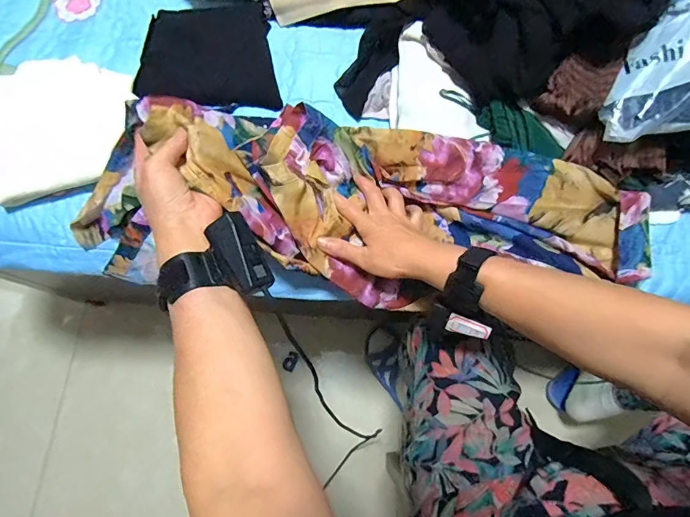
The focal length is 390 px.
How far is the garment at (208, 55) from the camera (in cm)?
57.2
